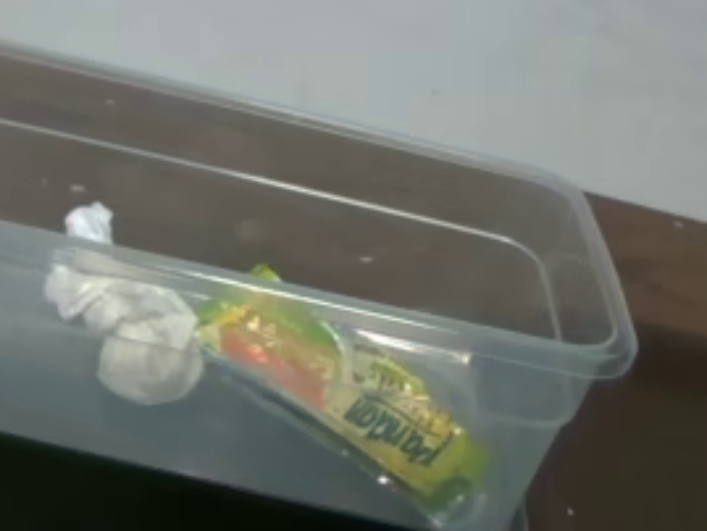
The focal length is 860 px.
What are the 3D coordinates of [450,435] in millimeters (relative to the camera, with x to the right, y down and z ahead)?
(31, 54, 271)

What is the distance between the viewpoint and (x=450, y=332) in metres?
0.242

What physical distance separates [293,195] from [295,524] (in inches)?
5.98

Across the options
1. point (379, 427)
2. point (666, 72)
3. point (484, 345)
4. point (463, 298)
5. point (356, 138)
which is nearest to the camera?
point (484, 345)

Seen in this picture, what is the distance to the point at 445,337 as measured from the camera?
0.799 ft

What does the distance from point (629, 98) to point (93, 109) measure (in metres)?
0.385

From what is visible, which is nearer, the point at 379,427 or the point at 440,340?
the point at 440,340

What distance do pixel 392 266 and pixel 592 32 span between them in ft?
0.938

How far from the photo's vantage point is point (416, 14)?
0.577 m

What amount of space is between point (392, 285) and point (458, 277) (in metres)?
0.030

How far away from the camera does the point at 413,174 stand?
0.357 metres

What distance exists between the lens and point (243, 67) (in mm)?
603

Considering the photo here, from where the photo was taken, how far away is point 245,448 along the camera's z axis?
276mm

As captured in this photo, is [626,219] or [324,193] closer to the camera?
[324,193]

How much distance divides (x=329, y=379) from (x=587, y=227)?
12.7 cm

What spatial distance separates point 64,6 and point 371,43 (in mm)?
213

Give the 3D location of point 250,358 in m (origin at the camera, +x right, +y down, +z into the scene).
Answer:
(-0.030, 0.028, 0.253)

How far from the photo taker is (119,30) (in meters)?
0.598

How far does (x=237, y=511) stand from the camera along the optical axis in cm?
26.1

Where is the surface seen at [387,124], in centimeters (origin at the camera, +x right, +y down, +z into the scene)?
(2.5, -10.1, 61.4)

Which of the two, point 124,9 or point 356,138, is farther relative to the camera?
point 124,9

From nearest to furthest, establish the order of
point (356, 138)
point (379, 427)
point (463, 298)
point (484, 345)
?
point (484, 345) → point (379, 427) → point (356, 138) → point (463, 298)

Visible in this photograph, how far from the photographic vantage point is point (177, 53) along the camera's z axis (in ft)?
1.977
